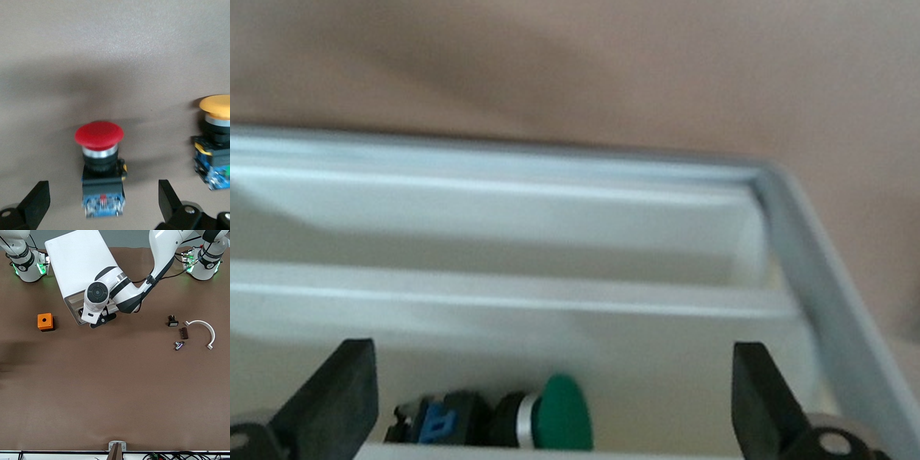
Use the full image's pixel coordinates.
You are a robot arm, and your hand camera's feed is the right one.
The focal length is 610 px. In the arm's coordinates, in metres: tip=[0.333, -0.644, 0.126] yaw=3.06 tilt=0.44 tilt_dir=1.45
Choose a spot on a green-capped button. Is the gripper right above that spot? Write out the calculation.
Green-capped button: pixel (557, 415)
Spot straight below the gripper: (571, 147)
Offset right in the picture ≈ -0.005 m
Offset up in the picture ≈ -0.062 m
Picture right, in the arm's axes = (cos(yaw), sin(yaw)) = (cos(3.06), sin(3.06)) = (-0.997, 0.082)
Picture up, in the arm's axes = (-sin(yaw), cos(yaw)) = (-0.082, -0.997)
Move = offset right · picture right + offset up · picture up = -0.005 · (-0.997, 0.082) + (-0.062) · (-0.082, -0.997) = (0.010, 0.061) m
Target = tip + move = (0.333, -0.644) + (0.010, 0.061) = (0.343, -0.583) m
Length of the move = √(0.010² + 0.061²) = 0.062 m
Lined up (within 0.02 m)? 0.062 ≥ 0.02, so no
